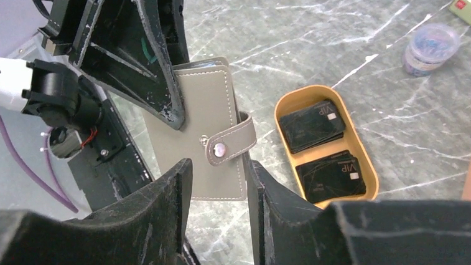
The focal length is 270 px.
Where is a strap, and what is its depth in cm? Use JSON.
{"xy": [231, 143], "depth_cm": 19.3}
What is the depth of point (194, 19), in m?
0.553
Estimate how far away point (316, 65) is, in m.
0.468
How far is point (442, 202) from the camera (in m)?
0.035
